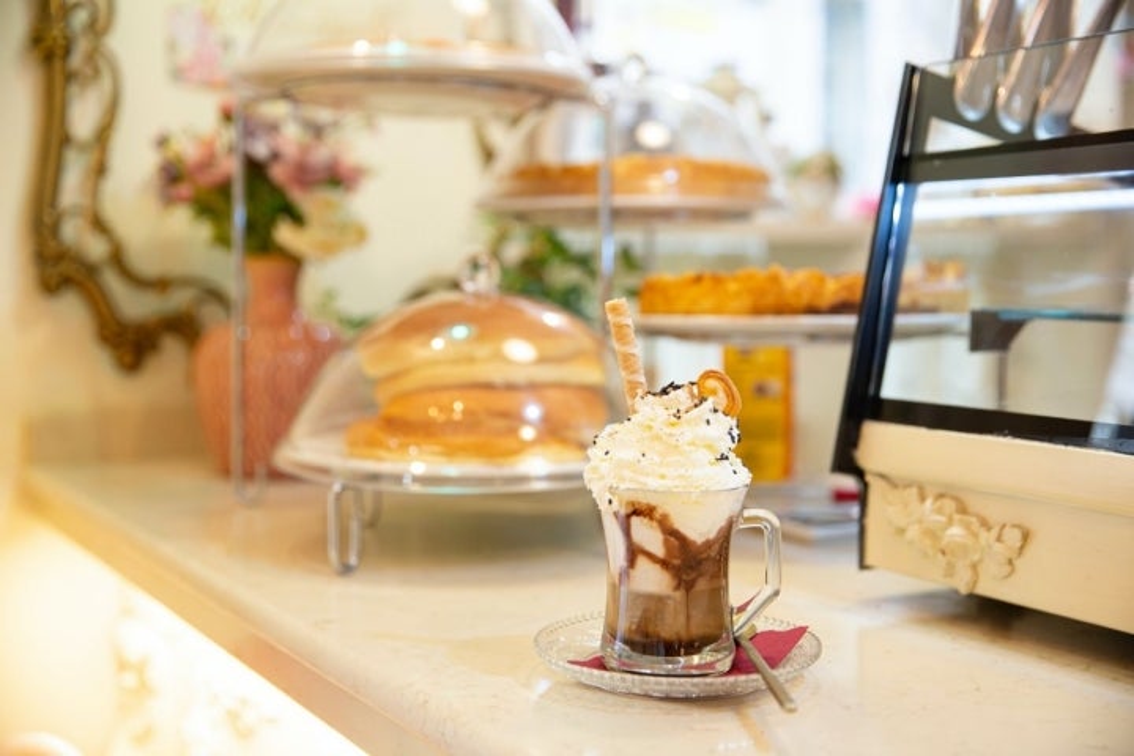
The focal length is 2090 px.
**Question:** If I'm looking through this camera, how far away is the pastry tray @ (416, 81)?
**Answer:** The pastry tray @ (416, 81) is at a depth of 168 cm.

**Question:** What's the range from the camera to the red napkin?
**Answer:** As far as I can tell, the red napkin is 121 cm from the camera.

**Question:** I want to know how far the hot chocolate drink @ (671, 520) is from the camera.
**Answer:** The distance between the lens and the hot chocolate drink @ (671, 520) is 119 cm.

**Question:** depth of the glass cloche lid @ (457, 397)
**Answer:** The glass cloche lid @ (457, 397) is at a depth of 156 cm.

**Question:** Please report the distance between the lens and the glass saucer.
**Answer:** The distance between the lens and the glass saucer is 125 cm.

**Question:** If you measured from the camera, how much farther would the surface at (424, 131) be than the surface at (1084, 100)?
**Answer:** The surface at (424, 131) is farther from the camera than the surface at (1084, 100) by 95 cm.

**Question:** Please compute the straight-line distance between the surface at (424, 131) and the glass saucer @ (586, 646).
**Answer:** The glass saucer @ (586, 646) lies at a distance from the surface at (424, 131) of about 118 cm.

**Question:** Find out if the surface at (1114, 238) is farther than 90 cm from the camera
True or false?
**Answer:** True.

